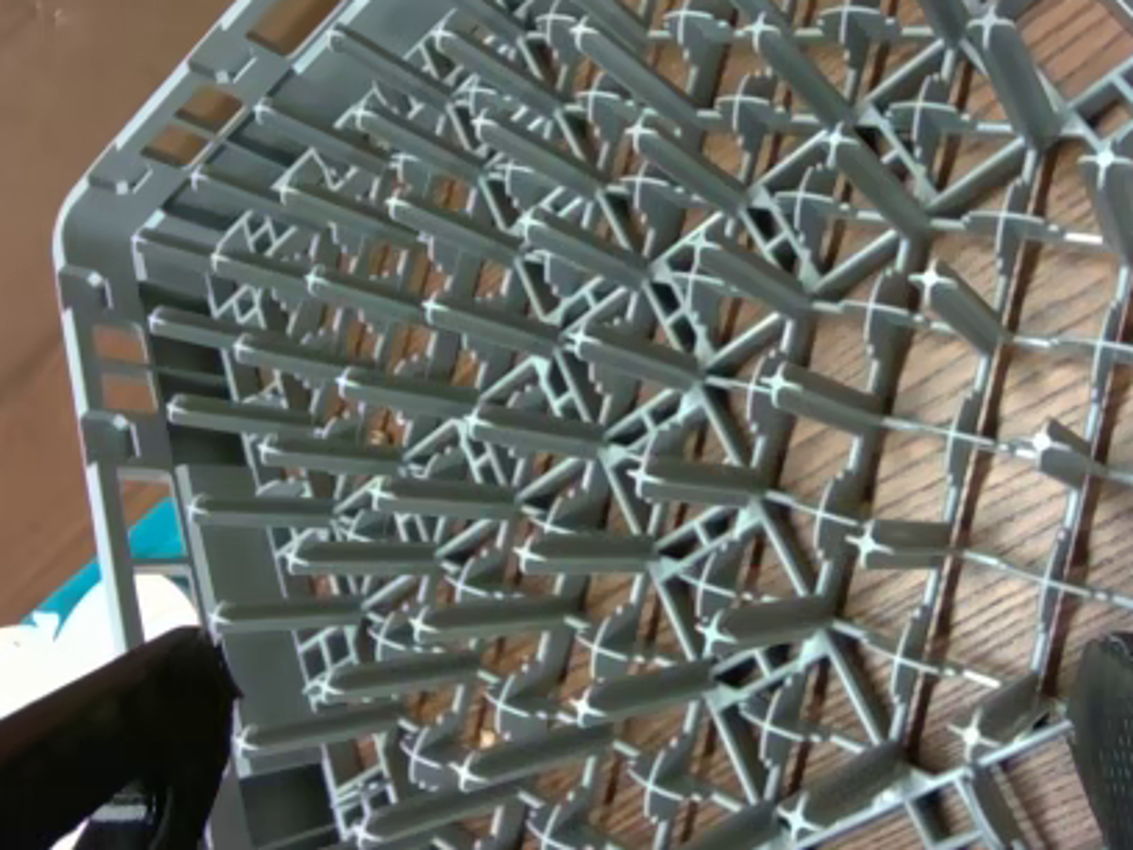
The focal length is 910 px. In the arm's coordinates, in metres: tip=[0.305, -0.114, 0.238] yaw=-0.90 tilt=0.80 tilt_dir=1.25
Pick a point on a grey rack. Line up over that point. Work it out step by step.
Grey rack: at (687, 326)
Where the gripper would land: (1008, 594)
Offset right in the image ≈ -0.119 m
Offset up in the image ≈ 0.104 m
Image right, in the arm's axes = (cos(yaw), sin(yaw)) = (cos(-0.90), sin(-0.90)) = (0.622, -0.783)
Image up, in the arm's axes = (-sin(yaw), cos(yaw)) = (0.783, 0.622)
Move = offset right * image right + offset up * image up = -0.119 * (0.622, -0.783) + 0.104 * (0.783, 0.622) = (0.007, 0.158) m
Goal = tip + move = (0.305, -0.114) + (0.007, 0.158) = (0.312, 0.044) m
Distance to move = sqrt(0.007^2 + 0.158^2) = 0.158 m
Lined up before the move (within 0.02 m)? 0.158 >= 0.02, so no
